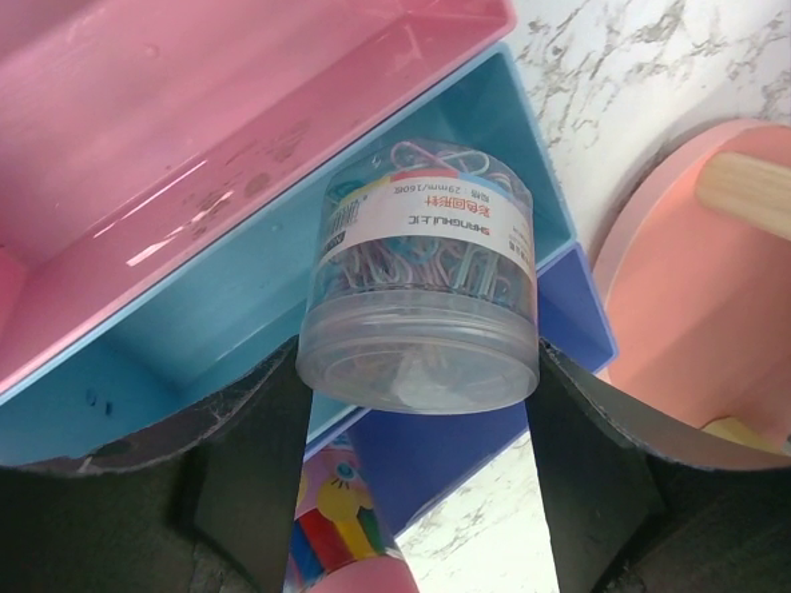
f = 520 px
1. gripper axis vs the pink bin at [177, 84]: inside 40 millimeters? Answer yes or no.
no
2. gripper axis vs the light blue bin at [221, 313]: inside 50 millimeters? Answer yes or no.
no
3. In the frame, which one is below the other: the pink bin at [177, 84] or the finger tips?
the finger tips
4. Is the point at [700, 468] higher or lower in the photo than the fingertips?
lower
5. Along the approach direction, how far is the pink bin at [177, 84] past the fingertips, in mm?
roughly 76 millimeters
